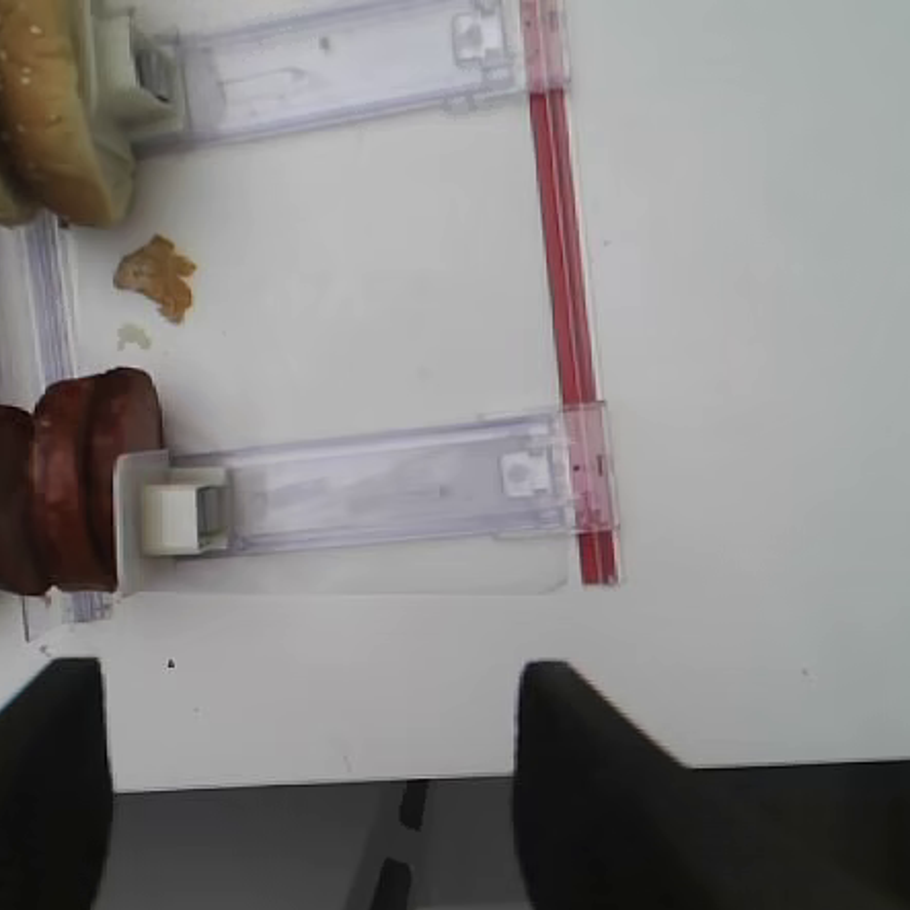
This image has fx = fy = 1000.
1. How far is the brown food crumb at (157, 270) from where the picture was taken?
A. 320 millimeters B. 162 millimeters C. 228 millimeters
A
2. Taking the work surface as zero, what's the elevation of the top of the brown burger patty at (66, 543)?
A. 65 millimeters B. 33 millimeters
A
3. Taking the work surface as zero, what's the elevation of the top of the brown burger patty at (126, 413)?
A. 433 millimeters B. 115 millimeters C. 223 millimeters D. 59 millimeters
D
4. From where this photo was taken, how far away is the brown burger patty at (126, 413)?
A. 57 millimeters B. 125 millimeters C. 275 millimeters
C
